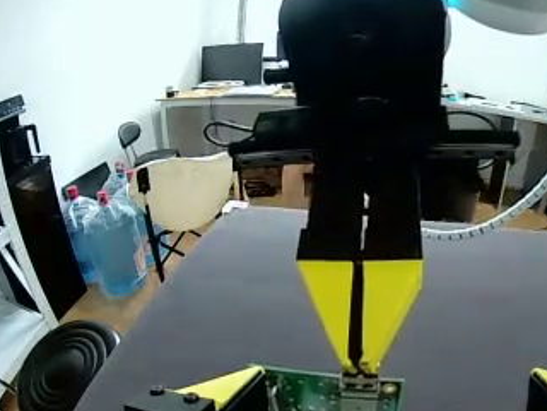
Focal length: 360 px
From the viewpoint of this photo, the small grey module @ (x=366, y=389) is 12.8 centimetres away.
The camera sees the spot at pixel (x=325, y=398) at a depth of 13.9 centimetres.
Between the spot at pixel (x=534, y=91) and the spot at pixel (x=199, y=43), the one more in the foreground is the spot at pixel (x=534, y=91).
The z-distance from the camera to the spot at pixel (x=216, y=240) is 54.8 centimetres.
